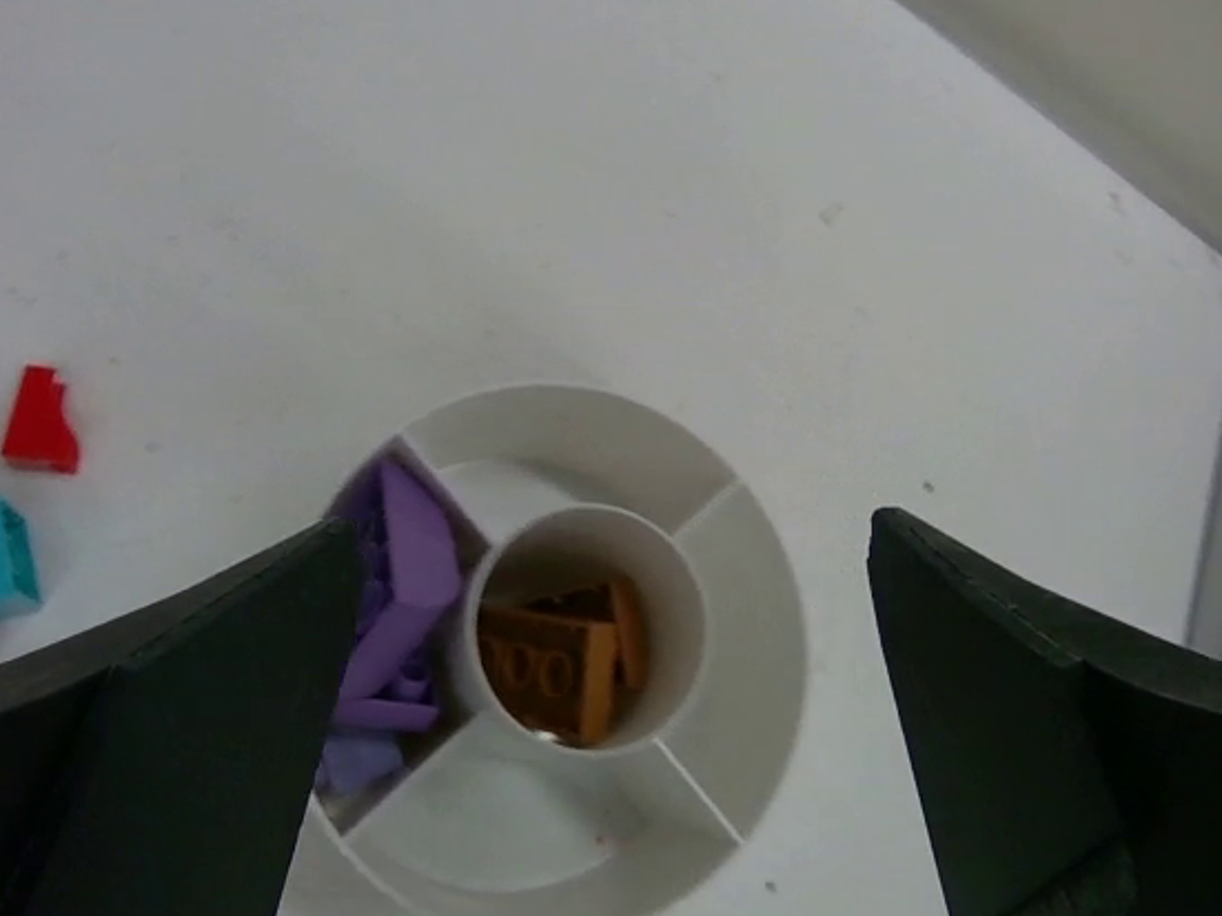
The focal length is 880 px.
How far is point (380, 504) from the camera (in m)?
0.231
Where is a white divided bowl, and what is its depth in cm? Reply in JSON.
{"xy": [515, 835], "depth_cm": 29.1}
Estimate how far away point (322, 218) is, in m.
0.354
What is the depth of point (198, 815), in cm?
9.4
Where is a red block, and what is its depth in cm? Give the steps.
Location: (43, 444)
Opposite edges: (38, 468), (49, 369)
Span in pixels = sqrt((49 - 38)^2 + (468 - 369)^2) = 100 px
True span: about 3.3 cm
Depth = focal length * true span / span in pixels = 880 * 3.3 / 100 = 29.0 cm
